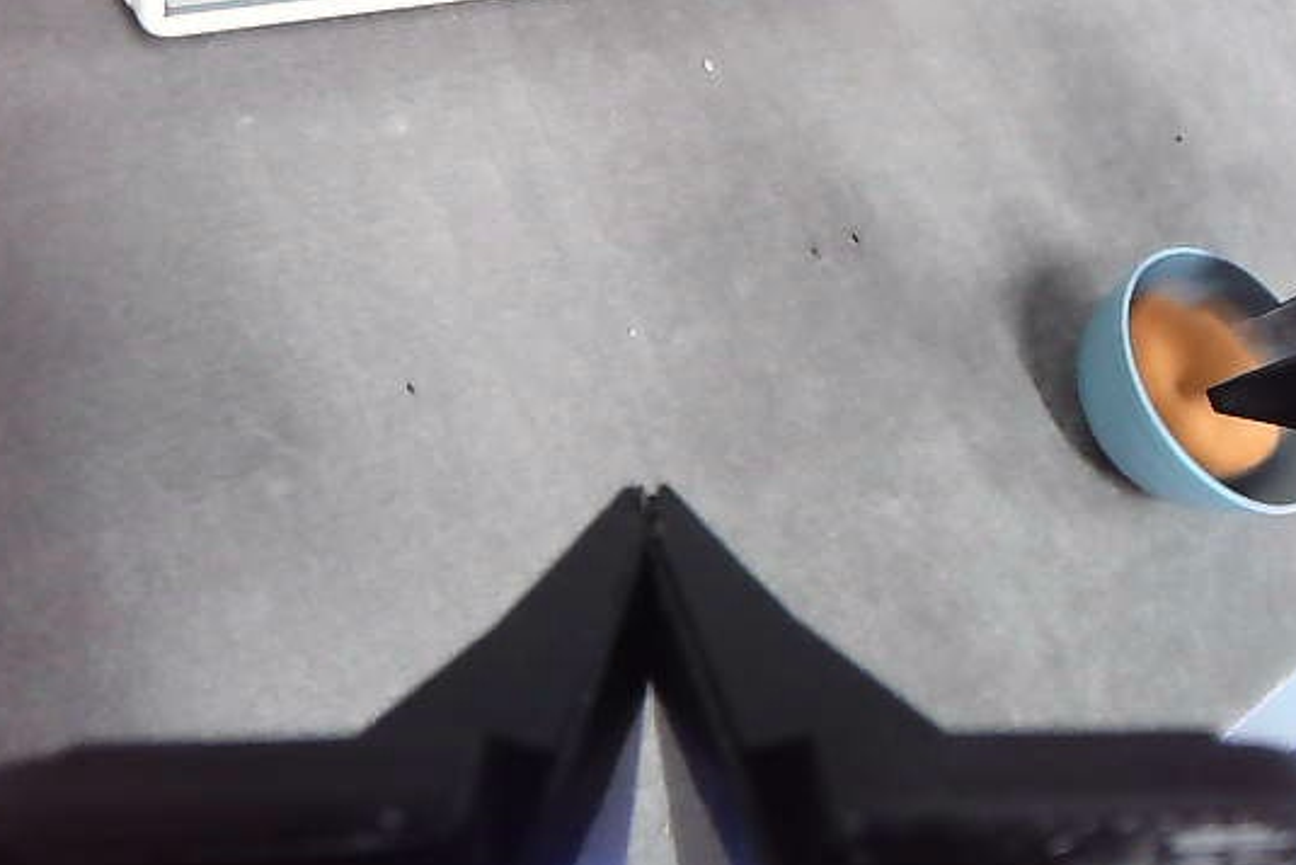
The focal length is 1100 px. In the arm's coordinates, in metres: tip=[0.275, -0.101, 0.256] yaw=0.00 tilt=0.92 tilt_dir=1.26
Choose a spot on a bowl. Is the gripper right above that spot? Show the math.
Bowl: pixel (1197, 386)
Spot straight below the gripper: (347, 780)
Error right in the image ≈ 0.324 m
Error up in the image ≈ 0.157 m
Image right, in the arm's axes = (cos(yaw), sin(yaw)) = (cos(0.00), sin(0.00)) = (1.000, 0.000)
Image up, in the arm's axes = (-sin(yaw), cos(yaw)) = (0.000, 1.000)
Move = error right × image right + error up × image up = 0.324 × (1.000, 0.000) + 0.157 × (0.000, 1.000) = (0.324, 0.157) m
Target = tip + move = (0.275, -0.101) + (0.324, 0.157) = (0.599, 0.056) m
Distance to move = √(0.324² + 0.157²) = 0.360 m
Lined up (within 0.02 m)? 0.360 ≥ 0.02, so no
